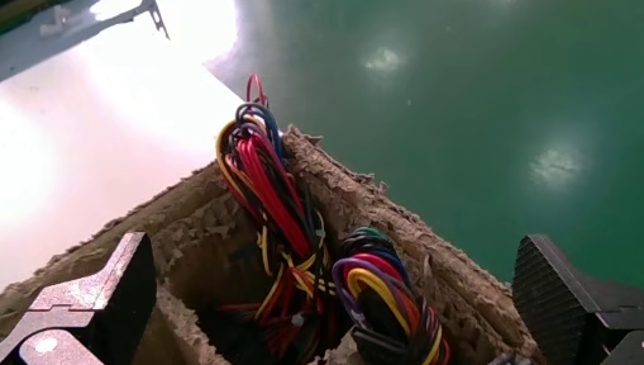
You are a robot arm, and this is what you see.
Tell me the distance between the camera and the spot at <322, 364>.
Roughly 0.2 m.
If you measured straight from the spot at <513, 150> to the spot at <380, 311> with a ruler, what would you get?
Roughly 1.3 m.
which of the spot at <513, 150> and the spot at <459, 268> does the camera see from farther away
The spot at <513, 150>.
